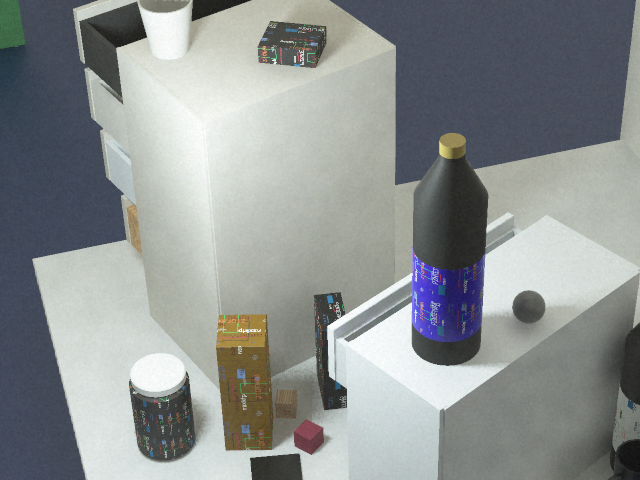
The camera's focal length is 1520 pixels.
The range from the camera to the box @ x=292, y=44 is 2.12 m.
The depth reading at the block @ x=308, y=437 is 2.22 m.
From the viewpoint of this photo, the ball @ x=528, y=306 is 1.93 m away.
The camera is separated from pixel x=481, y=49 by 4.48 m.
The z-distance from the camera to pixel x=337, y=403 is 2.30 m.
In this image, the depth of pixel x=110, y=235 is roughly 3.83 m.
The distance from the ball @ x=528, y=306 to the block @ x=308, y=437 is 0.46 m.
